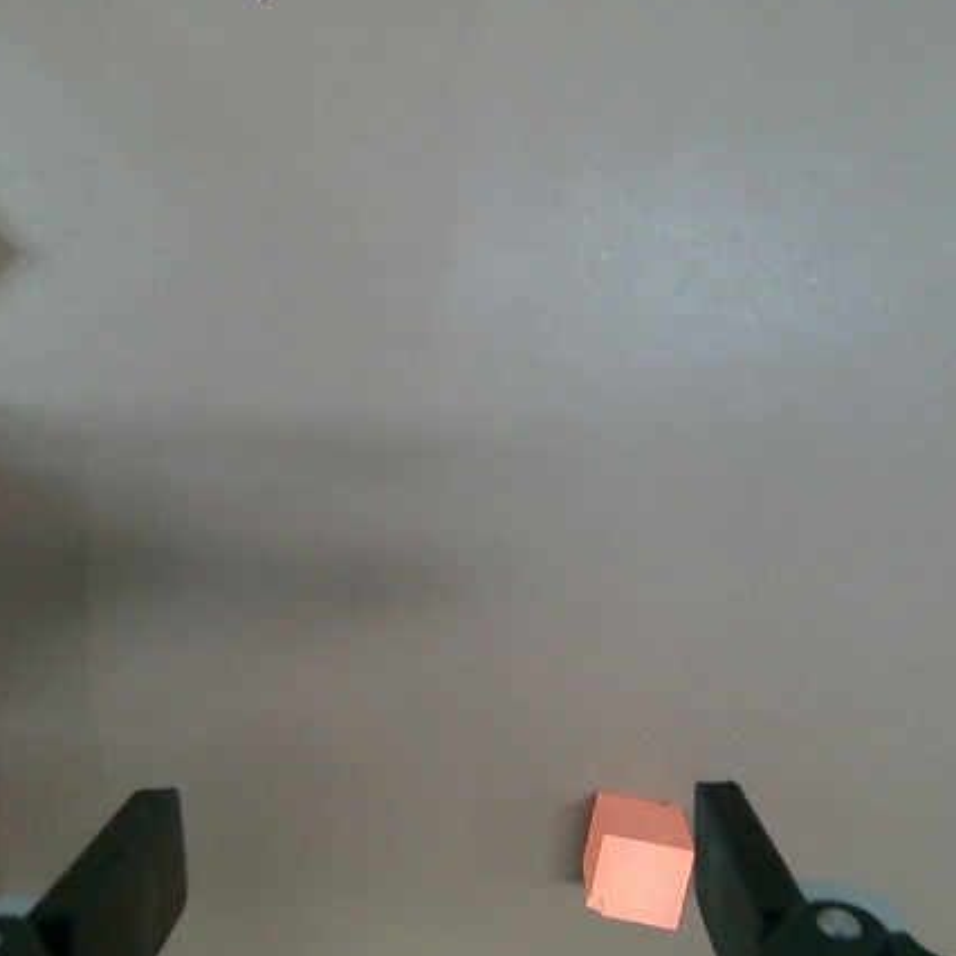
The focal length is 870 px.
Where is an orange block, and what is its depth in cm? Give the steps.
Position in the image: (640, 844)
Opposite edges: (627, 919), (649, 802)
Apparent size = √((649 - 627)² + (919 - 802)²) = 119 px
True size ≈ 7.7 cm
Depth = focal length × true size / apparent size = 870 × 7.7 / 119 = 56.3 cm
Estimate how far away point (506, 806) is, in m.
0.627
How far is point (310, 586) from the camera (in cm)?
60.5
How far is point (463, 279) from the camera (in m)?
0.569
